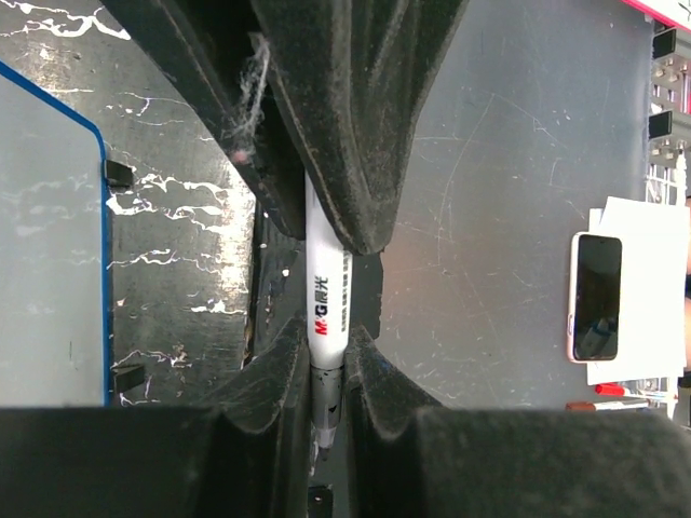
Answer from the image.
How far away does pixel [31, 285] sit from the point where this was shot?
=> 9.1 in.
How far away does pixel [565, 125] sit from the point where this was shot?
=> 21.9 in.
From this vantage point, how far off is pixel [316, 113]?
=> 2.6 in.
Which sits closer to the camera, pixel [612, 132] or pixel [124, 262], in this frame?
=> Pixel [124, 262].
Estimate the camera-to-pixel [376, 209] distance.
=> 3.6 in.
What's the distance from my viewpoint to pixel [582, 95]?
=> 22.3 in.
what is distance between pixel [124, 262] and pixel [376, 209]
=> 12.2 in.
